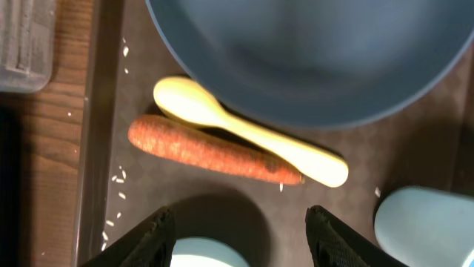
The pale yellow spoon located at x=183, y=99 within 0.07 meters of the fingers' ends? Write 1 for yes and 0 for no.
0
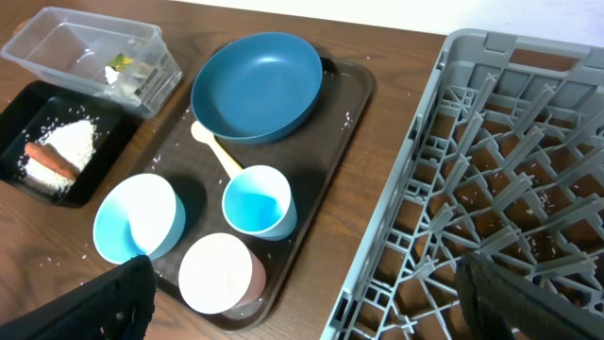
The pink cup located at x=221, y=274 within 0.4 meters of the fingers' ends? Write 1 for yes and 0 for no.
1
